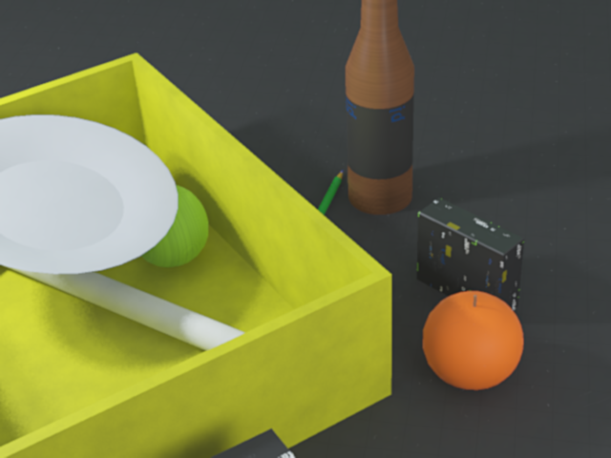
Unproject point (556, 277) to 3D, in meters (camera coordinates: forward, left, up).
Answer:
(0.995, -0.214, -0.041)

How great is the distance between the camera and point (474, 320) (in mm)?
856

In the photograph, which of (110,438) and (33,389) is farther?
(33,389)

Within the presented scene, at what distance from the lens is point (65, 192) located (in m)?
0.981

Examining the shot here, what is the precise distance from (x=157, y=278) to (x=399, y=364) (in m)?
0.232

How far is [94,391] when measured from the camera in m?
0.906

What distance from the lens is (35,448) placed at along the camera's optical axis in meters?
0.712

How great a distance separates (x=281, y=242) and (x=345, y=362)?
14.1 cm

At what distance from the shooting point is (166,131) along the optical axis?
3.521 feet

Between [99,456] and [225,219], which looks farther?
[225,219]

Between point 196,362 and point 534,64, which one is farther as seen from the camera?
point 534,64

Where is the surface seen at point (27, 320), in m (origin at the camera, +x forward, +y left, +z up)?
(0.976, 0.234, -0.076)

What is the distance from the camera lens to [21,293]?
3.292 feet

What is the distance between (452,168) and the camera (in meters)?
1.129

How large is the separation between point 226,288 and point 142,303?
0.268ft

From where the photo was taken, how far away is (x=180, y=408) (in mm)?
768

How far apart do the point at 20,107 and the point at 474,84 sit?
48.8cm

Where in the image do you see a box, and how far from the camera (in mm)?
(467, 254), 937 mm
